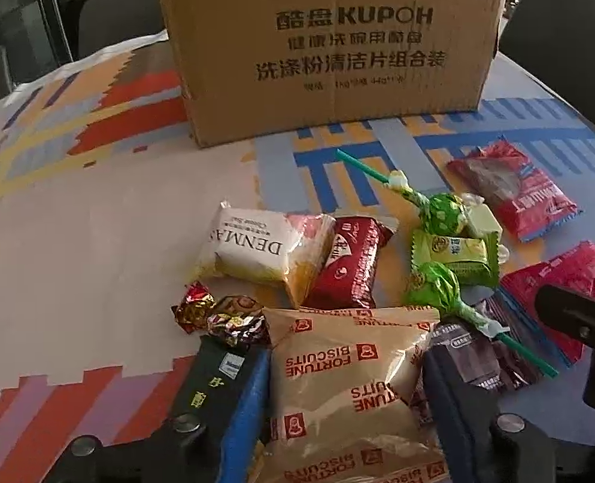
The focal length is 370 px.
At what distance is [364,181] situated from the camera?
222mm

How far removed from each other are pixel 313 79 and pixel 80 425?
0.244m

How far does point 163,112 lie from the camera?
0.318 metres

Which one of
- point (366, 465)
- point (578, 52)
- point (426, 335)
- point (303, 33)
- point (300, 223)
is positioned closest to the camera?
point (366, 465)

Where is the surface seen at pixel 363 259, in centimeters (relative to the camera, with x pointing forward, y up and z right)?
(16.0, -0.8, 2.9)

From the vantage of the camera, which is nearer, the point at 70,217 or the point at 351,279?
the point at 351,279

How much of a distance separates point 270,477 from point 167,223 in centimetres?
16.3

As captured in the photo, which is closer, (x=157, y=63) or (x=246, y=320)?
(x=246, y=320)

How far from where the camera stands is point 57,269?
20.2 cm

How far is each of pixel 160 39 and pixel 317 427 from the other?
0.628 meters

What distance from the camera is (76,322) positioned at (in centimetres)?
17.4

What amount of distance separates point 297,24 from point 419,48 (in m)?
0.087

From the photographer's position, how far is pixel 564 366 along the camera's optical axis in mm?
128

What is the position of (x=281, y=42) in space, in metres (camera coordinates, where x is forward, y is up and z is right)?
(0.207, 0.125, -0.013)

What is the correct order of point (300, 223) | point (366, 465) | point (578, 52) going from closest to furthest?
point (366, 465)
point (300, 223)
point (578, 52)

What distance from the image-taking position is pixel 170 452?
6.6cm

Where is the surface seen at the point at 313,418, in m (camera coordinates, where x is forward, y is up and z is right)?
(0.092, -0.048, 0.003)

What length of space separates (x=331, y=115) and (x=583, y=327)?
21.4 centimetres

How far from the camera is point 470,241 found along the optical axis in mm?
163

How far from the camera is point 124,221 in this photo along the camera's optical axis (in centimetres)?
22.2

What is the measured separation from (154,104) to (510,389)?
37.1 centimetres

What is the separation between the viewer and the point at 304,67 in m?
0.224

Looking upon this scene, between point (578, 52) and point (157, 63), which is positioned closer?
point (157, 63)
